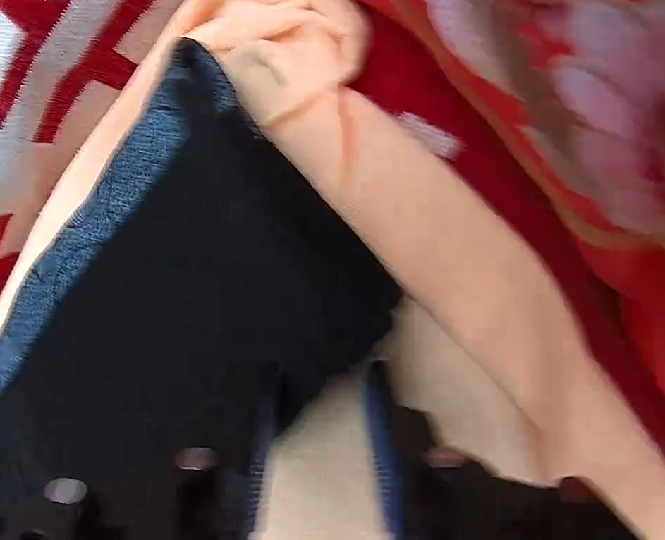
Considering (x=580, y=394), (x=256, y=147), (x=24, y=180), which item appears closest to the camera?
(x=580, y=394)

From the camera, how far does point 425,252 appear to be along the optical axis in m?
0.120

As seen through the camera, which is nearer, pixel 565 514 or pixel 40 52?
pixel 565 514

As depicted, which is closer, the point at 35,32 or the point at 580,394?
the point at 580,394

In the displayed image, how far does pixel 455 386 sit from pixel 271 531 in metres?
0.084

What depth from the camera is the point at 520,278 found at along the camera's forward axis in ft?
0.346

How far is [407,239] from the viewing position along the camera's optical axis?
12.3 centimetres

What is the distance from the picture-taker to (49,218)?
22.6 cm

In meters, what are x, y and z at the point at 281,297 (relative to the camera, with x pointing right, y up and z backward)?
(-0.016, -0.009, -0.137)

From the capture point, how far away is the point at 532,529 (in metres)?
0.063

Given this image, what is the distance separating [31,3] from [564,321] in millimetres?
230

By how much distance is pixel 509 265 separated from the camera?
0.107 m

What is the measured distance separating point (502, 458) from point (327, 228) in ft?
0.280

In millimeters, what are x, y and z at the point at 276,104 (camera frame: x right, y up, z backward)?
(-20, 60, -149)

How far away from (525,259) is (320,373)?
6.8 cm

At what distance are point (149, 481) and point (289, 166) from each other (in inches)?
4.17

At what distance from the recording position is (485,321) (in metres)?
0.109

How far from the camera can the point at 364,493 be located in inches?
4.70

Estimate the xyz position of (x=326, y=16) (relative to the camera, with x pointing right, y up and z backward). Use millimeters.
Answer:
(-2, 95, -144)

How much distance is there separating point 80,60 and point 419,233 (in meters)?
0.179

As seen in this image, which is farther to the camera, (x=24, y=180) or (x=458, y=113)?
(x=24, y=180)

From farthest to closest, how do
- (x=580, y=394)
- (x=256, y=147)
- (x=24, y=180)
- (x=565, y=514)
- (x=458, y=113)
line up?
1. (x=24, y=180)
2. (x=256, y=147)
3. (x=458, y=113)
4. (x=580, y=394)
5. (x=565, y=514)

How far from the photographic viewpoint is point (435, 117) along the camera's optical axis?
0.121 meters
